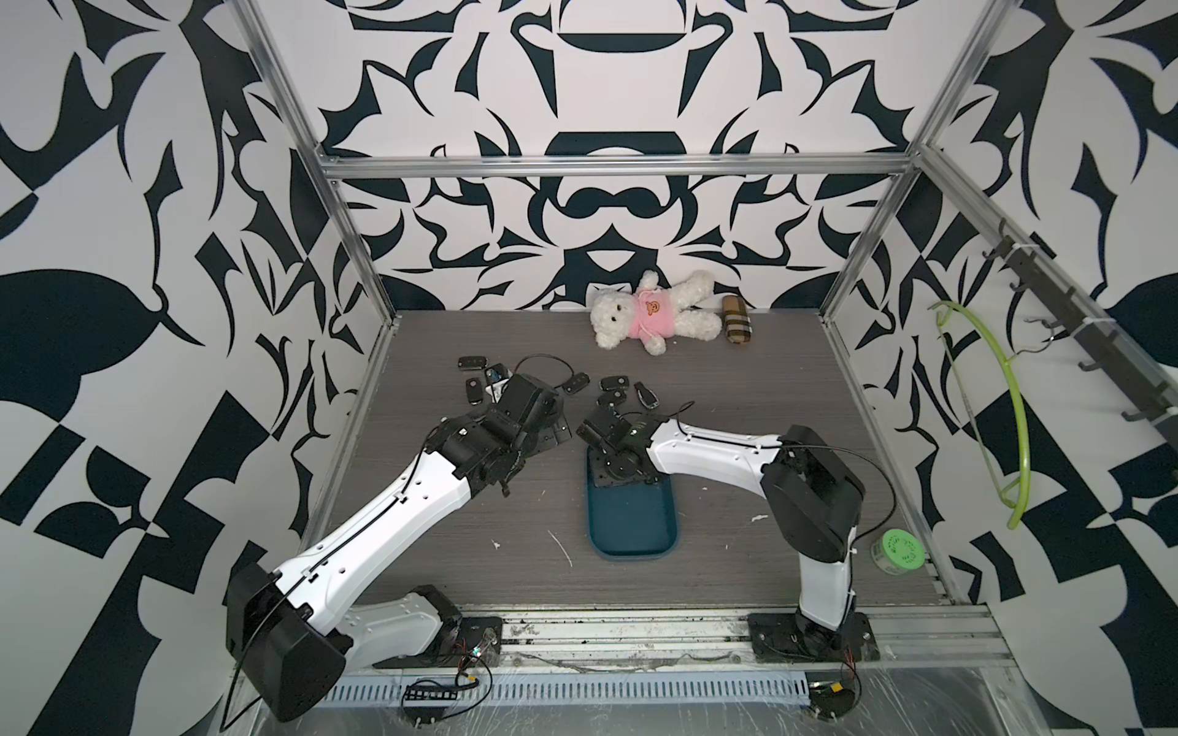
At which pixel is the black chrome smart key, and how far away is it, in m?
(646, 395), 1.051 m
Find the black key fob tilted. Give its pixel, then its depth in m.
(574, 383), 1.063 m
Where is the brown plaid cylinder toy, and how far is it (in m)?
(738, 325), 1.150 m
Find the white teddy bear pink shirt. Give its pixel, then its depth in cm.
(654, 314), 111.4 cm
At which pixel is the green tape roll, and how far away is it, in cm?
(896, 552), 80.5 cm
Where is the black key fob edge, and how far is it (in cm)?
(607, 384), 105.9 cm
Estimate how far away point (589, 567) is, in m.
0.831
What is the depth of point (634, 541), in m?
0.842
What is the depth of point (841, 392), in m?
1.101
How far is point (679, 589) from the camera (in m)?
0.810
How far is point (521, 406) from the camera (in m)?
0.565
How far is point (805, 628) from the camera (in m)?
0.677
